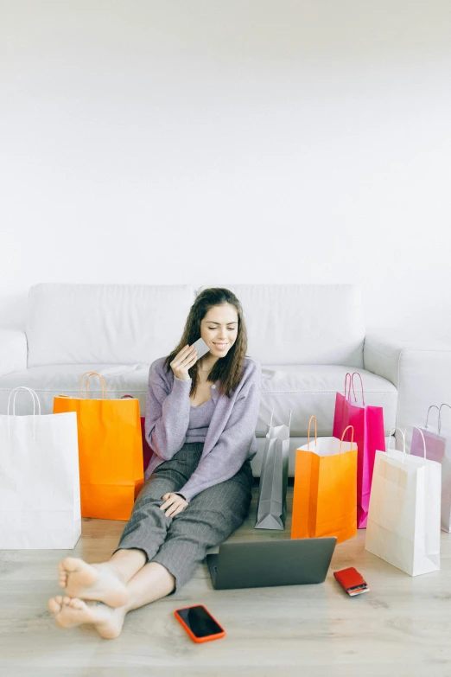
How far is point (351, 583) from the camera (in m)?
1.403
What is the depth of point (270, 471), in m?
1.790
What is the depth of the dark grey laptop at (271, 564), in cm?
136.3
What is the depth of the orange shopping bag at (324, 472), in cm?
159.6
